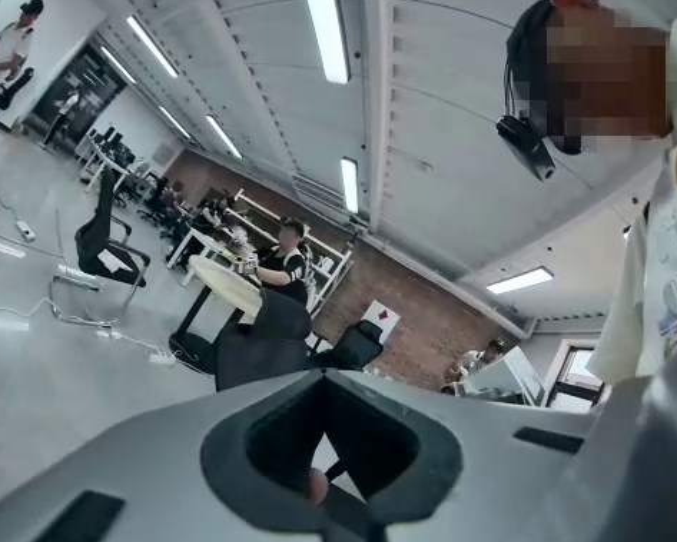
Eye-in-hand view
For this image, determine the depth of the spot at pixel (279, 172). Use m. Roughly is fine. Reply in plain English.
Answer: Around 4.4 metres.
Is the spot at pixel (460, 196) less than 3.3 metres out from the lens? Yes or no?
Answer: yes
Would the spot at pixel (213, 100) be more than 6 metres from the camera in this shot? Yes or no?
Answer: no
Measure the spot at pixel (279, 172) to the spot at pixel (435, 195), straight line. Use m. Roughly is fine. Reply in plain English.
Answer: 3.4 metres or so.
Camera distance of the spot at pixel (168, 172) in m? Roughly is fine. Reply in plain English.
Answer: 4.7 metres.
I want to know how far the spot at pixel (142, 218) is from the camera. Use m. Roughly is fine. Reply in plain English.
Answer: Maybe 3.9 metres.
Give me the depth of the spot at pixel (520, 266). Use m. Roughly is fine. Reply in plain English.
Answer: Estimated at 2.6 metres.
